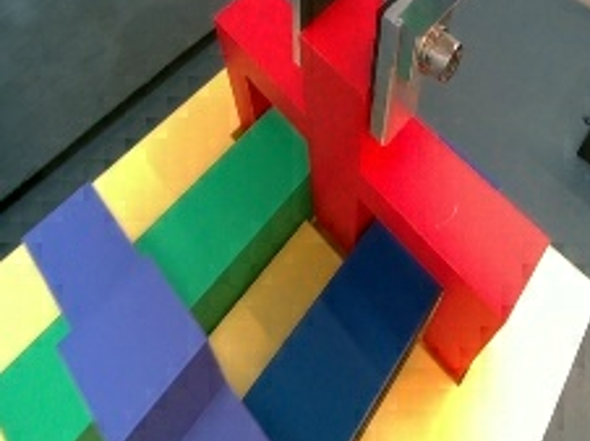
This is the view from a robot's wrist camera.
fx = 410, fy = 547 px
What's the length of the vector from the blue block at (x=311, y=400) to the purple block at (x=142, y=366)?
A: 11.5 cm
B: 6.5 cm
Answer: B: 6.5 cm
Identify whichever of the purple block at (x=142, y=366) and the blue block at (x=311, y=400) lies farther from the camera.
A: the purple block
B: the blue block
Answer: B: the blue block
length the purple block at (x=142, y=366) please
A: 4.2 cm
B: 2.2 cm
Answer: A: 4.2 cm
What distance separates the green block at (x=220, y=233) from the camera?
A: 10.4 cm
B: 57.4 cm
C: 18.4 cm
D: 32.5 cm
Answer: C: 18.4 cm
